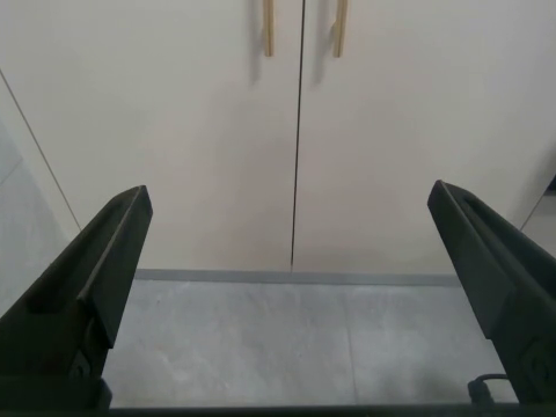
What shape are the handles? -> They are long, thin, straight bars.
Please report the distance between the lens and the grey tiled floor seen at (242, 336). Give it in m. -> 0.763
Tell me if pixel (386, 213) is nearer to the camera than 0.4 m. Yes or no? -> No
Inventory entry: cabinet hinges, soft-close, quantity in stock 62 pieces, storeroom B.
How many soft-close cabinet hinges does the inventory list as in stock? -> 62 pieces
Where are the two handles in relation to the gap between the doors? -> One handle is on each side of the gap, near the top of the view.
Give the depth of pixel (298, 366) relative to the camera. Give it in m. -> 0.724
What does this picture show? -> Two dark gripper fingers are held in front of a pair of pale cabinet doors with gold handles, above a grey tiled floor.
